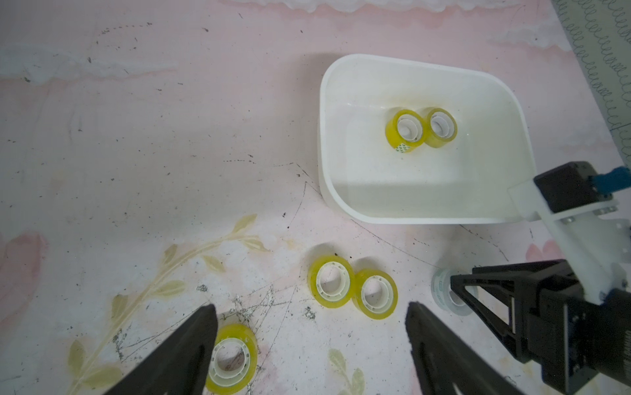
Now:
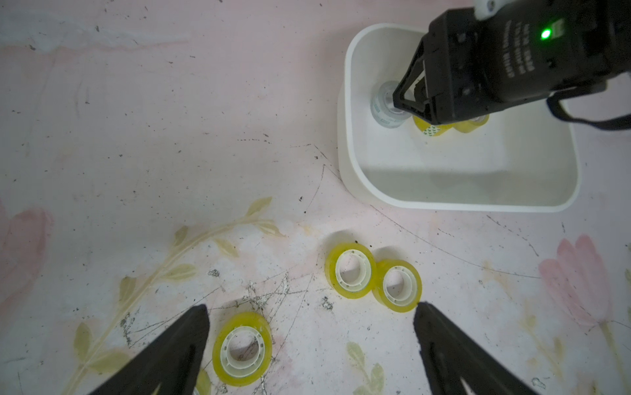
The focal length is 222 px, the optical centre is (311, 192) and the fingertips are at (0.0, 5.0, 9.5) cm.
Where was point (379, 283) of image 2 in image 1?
[358, 292]
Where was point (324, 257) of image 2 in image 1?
[307, 269]
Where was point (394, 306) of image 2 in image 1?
[372, 314]
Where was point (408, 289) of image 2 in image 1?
[385, 297]
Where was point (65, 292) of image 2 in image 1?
[60, 312]
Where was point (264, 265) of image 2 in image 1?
[249, 279]
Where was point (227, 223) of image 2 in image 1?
[214, 241]
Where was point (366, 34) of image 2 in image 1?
[340, 64]
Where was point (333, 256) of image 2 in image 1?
[315, 268]
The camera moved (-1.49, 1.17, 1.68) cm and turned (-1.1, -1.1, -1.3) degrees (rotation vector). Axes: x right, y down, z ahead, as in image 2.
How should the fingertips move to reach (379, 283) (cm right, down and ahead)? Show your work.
Same point in image 1: (358, 292)
Lens distortion: small
Corrected for the turn = (358, 292) rotated by (1.1, 1.1, 1.3) degrees = (360, 288)
Parallax in x = 360 − 379 = -19 px
Pixels from centre = 360 − 311 = 49 px
Depth = (focal length × move right − pixels from centre × move ahead) ÷ parallax = (222 × (-1.49) − 49 × 1.68) ÷ (-19) = (-330.78 − 82.32) ÷ (-19) = -413.1 ÷ (-19) = 21.7 cm
Right of the camera ≈ 6.7 cm
Down from the camera ≈ 8.4 cm
From the fingertips = (right, down, depth) − fingertips = (6.7, 8.4, 21.7) − (0.0, 5.0, 9.5) = (6.7, 3.4, 12.2) cm
Between the fingers? no
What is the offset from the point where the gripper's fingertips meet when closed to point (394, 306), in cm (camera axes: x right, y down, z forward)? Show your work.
Same point in image 1: (372, 314)
Lens distortion: small
Corrected for the turn = (372, 314) rotated by (1.1, 1.1, 1.3) degrees = (373, 311)
Parallax in x = 373 − 394 = -21 px
Pixels from centre = 373 − 311 = 62 px
Depth = (focal length × move right − pixels from centre × move ahead) ÷ parallax = (222 × (-1.49) − 62 × 1.68) ÷ (-21) = (-330.78 − 104.16) ÷ (-21) = -434.94 ÷ (-21) = 20.7 cm
Right of the camera ≈ 7.7 cm
Down from the camera ≈ 10.0 cm
From the fingertips = (right, down, depth) − fingertips = (7.7, 10.0, 20.7) − (0.0, 5.0, 9.5) = (7.7, 5.0, 11.2) cm
Between the fingers? no
